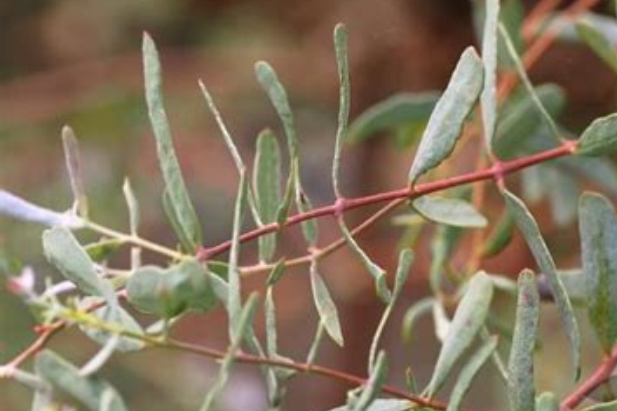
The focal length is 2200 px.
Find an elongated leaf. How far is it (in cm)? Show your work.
Pixel: (168, 150)
Opposite edges: (143, 35), (192, 251)
Size in the image = sqrt((192 - 143)^2 + (251 - 35)^2) = 221 px
Physical size: about 2.6 cm
Distance from the camera = focal length * physical size / size in the image = 2200 * 2.6 / 221 = 25.9 cm
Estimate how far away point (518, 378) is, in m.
0.256
